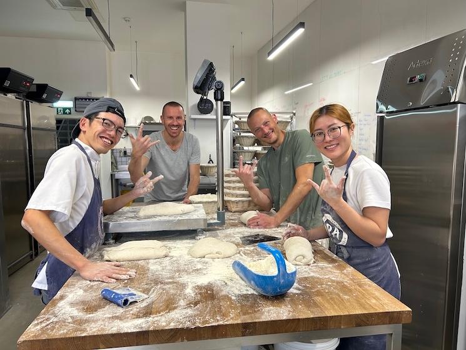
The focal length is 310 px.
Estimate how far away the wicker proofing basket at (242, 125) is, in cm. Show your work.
Opposite edges: (234, 120), (249, 130)
Real size ≈ 24.9 cm
Size in pixels = √((249 - 234)² + (130 - 120)²) = 18 px
Depth = focal length · real size / size in pixels = 310 · 24.9 / 18 = 428.8 cm
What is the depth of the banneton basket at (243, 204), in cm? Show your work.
Opposite edges: (224, 206), (258, 207)
Real size ≈ 26.2 cm
Size in pixels = √((258 - 224)² + (207 - 206)²) = 34 px
Depth = focal length · real size / size in pixels = 310 · 26.2 / 34 = 238.9 cm
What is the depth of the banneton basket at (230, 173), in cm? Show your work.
Opposite edges: (224, 175), (236, 175)
Real size ≈ 10.4 cm
Size in pixels = 236 - 224 = 12 px
Depth = focal length · real size / size in pixels = 310 · 10.4 / 12 = 268.7 cm
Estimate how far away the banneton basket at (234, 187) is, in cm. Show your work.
Opposite edges: (224, 186), (244, 187)
Real size ≈ 16.5 cm
Size in pixels = √((244 - 224)² + (187 - 186)²) = 20 px
Depth = focal length · real size / size in pixels = 310 · 16.5 / 20 = 255.8 cm
